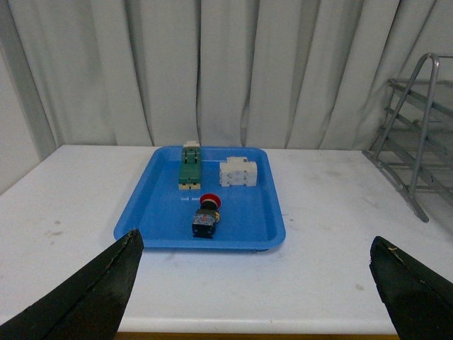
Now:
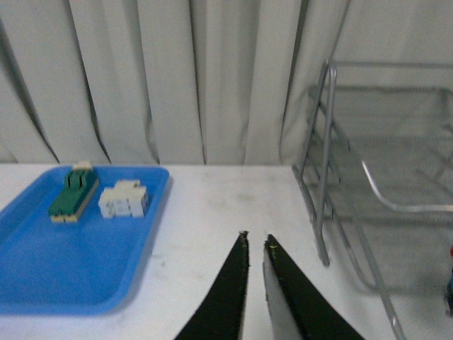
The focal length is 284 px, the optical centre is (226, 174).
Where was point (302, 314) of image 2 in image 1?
on the gripper
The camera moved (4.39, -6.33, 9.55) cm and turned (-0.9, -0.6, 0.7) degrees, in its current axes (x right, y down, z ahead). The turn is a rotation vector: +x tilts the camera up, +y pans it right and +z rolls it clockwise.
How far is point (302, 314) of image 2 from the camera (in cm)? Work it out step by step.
Same point in image 1: it moves with the camera, so can't triangulate
Estimated depth ≈ 6.4 cm
